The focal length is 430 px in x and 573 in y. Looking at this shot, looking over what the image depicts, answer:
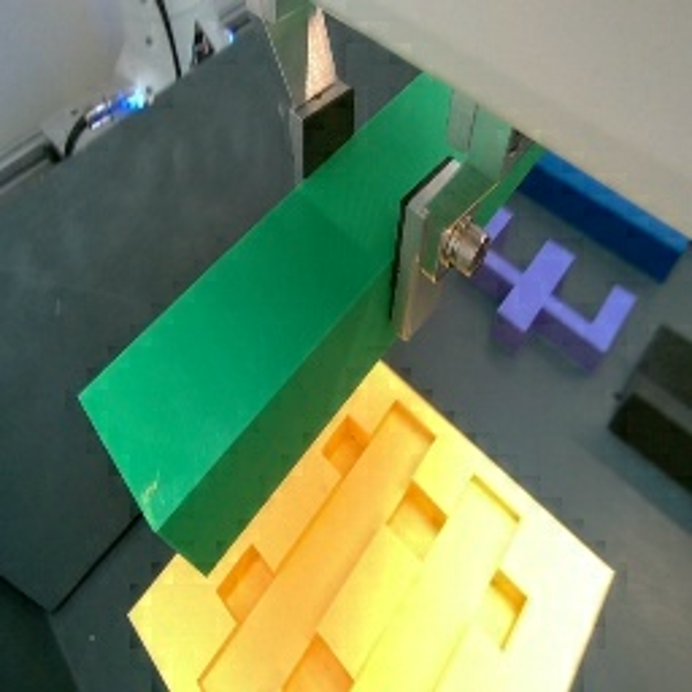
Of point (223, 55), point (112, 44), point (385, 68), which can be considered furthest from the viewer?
point (112, 44)

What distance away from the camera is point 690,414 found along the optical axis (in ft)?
1.236

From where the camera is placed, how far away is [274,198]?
1.389 ft

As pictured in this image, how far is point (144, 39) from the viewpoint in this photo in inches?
18.92

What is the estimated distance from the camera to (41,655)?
30.3 cm

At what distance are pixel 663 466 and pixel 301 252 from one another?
1.262 ft

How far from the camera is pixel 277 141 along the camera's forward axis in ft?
1.388

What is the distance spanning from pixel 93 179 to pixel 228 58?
14.9 centimetres

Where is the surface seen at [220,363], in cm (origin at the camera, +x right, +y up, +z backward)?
(-3.0, -0.3, -10.7)

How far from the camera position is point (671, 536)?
337mm

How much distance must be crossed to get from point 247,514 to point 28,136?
74.6 centimetres

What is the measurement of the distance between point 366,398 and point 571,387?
208mm

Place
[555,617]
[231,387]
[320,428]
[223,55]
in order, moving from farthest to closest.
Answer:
1. [223,55]
2. [555,617]
3. [320,428]
4. [231,387]

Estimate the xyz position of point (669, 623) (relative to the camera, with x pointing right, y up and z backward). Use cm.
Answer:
(24.5, -15.2, -31.1)

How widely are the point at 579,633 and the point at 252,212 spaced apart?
36.3cm

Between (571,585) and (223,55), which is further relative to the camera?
(223,55)

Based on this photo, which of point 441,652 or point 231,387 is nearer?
point 231,387

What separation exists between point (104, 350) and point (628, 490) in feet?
1.467

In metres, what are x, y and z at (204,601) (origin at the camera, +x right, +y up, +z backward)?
(-0.090, -0.127, -0.282)

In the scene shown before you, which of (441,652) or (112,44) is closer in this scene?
(441,652)

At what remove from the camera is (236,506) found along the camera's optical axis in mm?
113

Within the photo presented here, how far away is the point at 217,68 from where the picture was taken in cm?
38.6

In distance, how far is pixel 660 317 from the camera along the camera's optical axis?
1.422 ft
